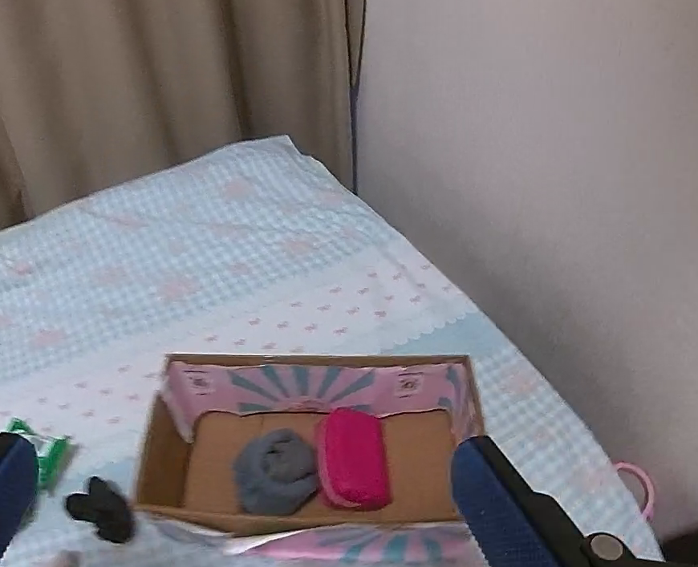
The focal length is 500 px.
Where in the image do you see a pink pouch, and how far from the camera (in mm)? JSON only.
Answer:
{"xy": [352, 466], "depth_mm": 448}

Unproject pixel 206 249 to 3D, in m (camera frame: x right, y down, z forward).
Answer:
(-0.216, -0.053, 0.733)

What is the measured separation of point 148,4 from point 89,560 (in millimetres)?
869

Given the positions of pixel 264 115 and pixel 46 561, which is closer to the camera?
pixel 46 561

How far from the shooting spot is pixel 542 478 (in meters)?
0.488

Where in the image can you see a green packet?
(47, 454)

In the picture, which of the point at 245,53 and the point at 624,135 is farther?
the point at 245,53

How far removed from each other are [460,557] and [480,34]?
0.654 metres

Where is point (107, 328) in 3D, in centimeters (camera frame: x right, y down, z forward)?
(-33.2, 6.2, 62.4)

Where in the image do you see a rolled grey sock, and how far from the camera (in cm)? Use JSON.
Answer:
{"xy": [276, 470], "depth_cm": 43.0}

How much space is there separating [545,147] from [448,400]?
36.1cm

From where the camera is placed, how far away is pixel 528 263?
738 mm

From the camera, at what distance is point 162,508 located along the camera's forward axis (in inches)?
14.37

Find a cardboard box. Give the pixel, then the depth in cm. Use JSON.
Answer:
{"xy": [164, 466], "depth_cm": 43.4}

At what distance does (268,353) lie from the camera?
61.0 centimetres

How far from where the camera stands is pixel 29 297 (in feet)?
2.134

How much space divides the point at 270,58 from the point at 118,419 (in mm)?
761

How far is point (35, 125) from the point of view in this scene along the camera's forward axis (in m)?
0.753

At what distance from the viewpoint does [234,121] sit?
992 mm

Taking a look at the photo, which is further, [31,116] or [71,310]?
[31,116]

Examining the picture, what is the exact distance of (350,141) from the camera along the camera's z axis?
107.1 centimetres
